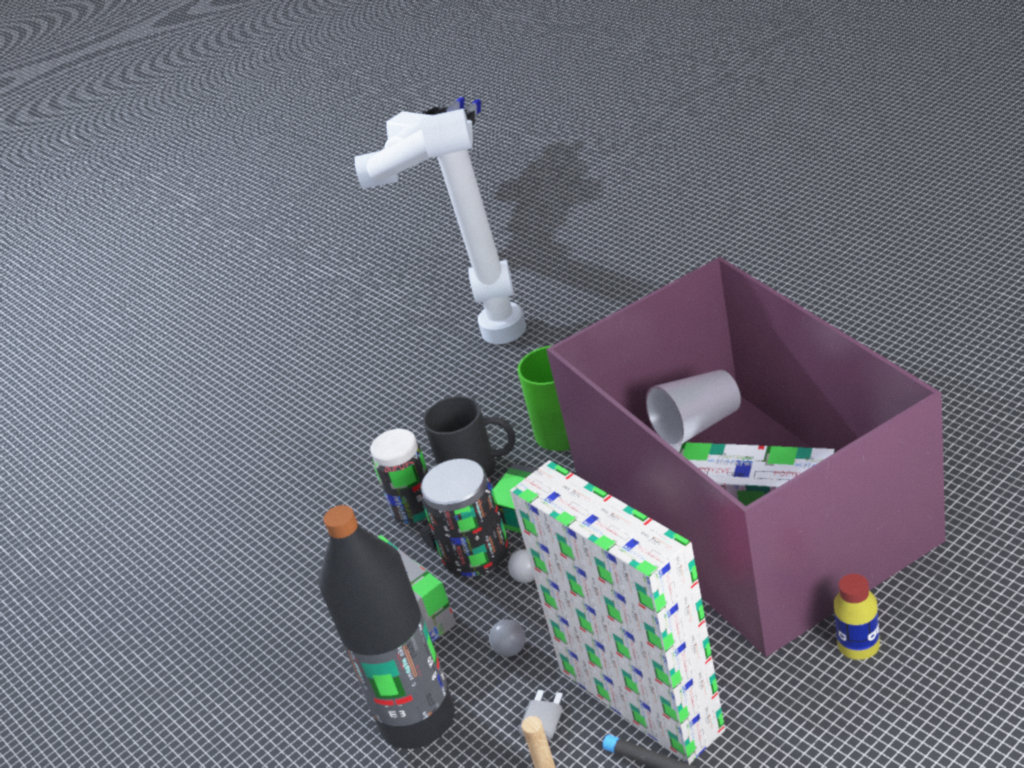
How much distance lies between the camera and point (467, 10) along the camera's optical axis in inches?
121.96

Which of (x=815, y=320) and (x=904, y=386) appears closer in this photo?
(x=904, y=386)

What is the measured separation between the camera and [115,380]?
2217mm

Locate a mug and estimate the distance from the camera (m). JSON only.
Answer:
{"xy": [466, 438], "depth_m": 1.790}

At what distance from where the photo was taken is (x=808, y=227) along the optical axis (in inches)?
84.62

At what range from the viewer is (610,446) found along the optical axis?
1632 millimetres

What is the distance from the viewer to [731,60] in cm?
264.3

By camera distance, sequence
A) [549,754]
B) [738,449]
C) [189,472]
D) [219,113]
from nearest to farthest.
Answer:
[549,754]
[738,449]
[189,472]
[219,113]

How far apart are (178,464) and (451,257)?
22.70 inches

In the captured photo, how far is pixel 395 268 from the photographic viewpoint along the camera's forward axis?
7.567 feet

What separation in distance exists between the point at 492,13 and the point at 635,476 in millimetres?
1725

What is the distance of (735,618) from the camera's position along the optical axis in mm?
1542

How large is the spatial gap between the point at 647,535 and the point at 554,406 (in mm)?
524

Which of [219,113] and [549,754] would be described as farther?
[219,113]

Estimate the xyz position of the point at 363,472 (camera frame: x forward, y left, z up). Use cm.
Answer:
(190.8, 20.3, -12.1)

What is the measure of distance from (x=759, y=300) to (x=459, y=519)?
0.450m

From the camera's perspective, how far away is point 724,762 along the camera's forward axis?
4.667ft

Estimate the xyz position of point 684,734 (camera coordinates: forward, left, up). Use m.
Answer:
(1.401, -0.173, -0.352)
